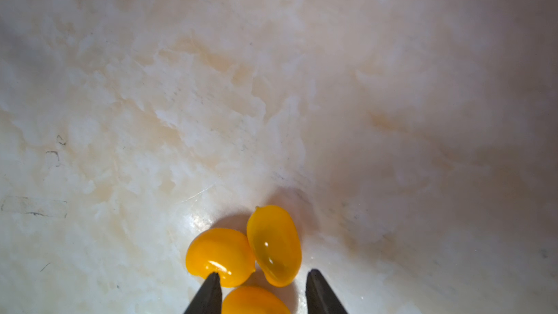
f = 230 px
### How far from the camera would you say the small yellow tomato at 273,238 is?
11.0 centimetres

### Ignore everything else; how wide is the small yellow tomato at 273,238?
2.3 centimetres

